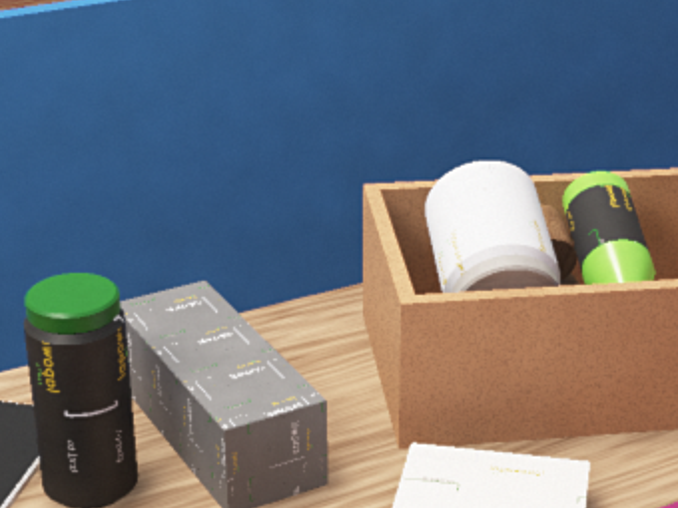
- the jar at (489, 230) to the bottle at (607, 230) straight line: 113 mm
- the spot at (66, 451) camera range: 1033 mm
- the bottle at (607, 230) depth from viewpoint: 1164 mm
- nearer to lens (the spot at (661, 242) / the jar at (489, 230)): the jar at (489, 230)
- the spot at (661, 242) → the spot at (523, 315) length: 252 mm
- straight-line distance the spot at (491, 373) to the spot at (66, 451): 299 mm
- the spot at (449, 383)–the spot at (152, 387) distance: 216 mm
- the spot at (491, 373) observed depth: 1103 mm
